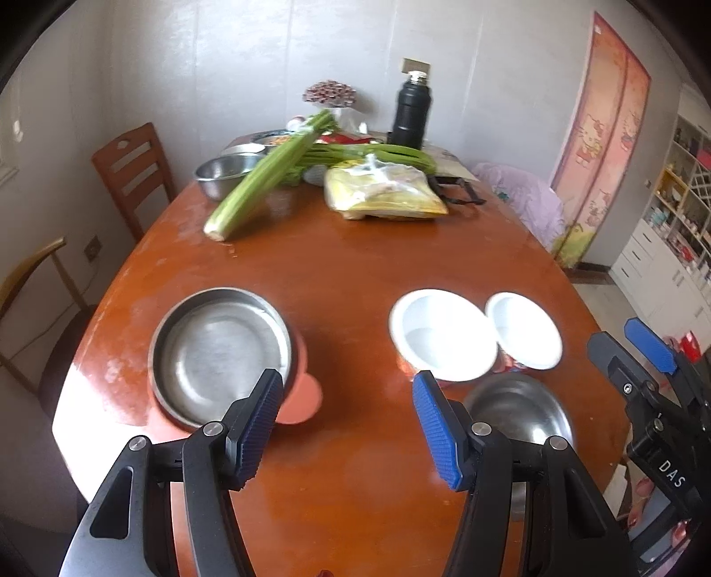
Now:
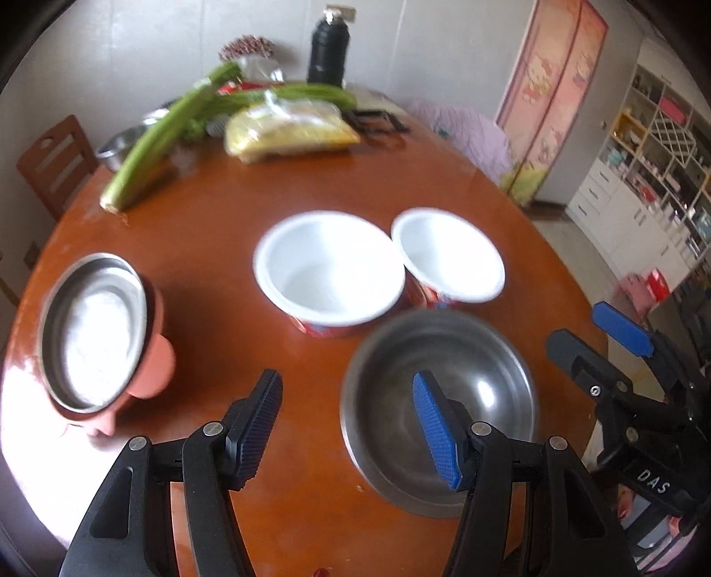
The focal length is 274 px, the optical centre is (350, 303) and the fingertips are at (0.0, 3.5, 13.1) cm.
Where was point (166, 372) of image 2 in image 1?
[314, 406]
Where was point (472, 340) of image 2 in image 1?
[533, 398]
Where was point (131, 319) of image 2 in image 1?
[264, 353]
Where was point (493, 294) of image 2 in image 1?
[553, 363]
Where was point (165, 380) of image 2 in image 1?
[311, 412]
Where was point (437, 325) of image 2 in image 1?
[510, 385]
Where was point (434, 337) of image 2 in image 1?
[507, 394]
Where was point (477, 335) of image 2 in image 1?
[537, 394]
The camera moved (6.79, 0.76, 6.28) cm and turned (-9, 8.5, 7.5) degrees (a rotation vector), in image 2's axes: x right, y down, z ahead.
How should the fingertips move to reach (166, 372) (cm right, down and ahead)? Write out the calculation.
Same point in image 1: (314, 406)
Lens distortion: too large to triangulate
Depth ~ 14.5 cm
Right of the camera ~ -11.9 cm
Down from the camera ~ 4.5 cm
From the fingertips = (right, down, depth) - fingertips = (-11.9, 4.5, 14.5) - (0.0, 3.5, 13.1) = (-11.9, 1.0, 1.4) cm
If I closed now, would that point be between the fingertips? no
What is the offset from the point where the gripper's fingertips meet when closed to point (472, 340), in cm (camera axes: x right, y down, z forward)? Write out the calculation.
Same point in image 1: (533, 398)
Lens distortion: too large to triangulate
Depth ~ 19.8 cm
Right of the camera ~ 9.5 cm
Down from the camera ~ 2.9 cm
From the fingertips = (right, down, depth) - fingertips = (9.5, 2.9, 19.8) - (0.0, 3.5, 13.1) = (9.5, -0.6, 6.7) cm
If I closed now, would that point be between the fingertips? no
